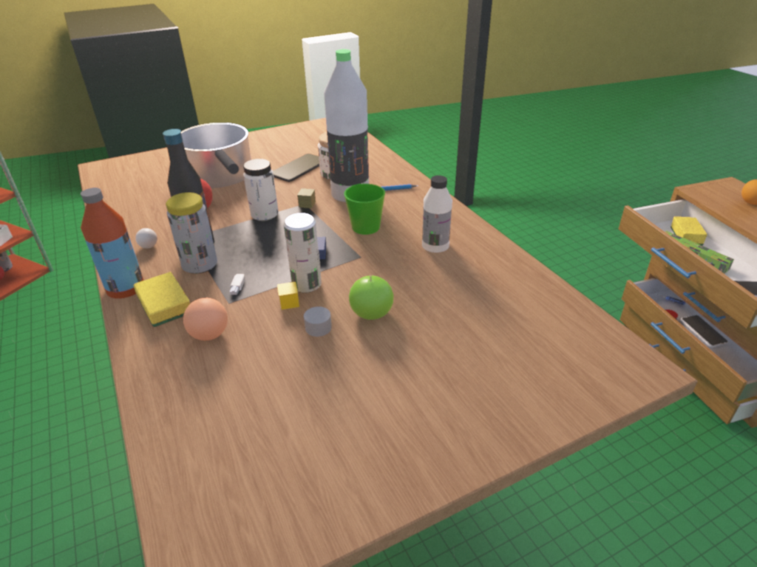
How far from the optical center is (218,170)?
128.5 cm

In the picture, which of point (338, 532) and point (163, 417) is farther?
point (163, 417)

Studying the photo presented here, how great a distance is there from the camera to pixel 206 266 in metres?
1.02

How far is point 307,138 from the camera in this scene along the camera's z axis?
1.54 m

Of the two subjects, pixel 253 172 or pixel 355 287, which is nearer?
pixel 355 287

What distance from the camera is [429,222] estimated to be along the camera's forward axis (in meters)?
1.04

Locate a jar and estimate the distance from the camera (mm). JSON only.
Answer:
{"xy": [191, 232], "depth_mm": 971}

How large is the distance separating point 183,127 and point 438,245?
2275 mm

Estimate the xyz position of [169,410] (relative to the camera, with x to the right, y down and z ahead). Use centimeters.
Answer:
(-28.9, 17.6, 76.9)

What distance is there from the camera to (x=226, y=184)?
1313 mm

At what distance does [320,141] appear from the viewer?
1.29 meters

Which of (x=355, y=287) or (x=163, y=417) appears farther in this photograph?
(x=355, y=287)

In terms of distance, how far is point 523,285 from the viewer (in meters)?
0.98

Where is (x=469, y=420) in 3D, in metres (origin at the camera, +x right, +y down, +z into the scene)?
(0.122, 0.184, 0.746)

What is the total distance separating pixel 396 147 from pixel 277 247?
2.46 meters

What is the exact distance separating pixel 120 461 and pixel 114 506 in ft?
0.47

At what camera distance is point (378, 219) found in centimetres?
111.8

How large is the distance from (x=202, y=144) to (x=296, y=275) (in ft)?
2.09

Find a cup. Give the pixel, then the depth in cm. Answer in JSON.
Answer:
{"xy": [367, 211], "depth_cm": 108.8}
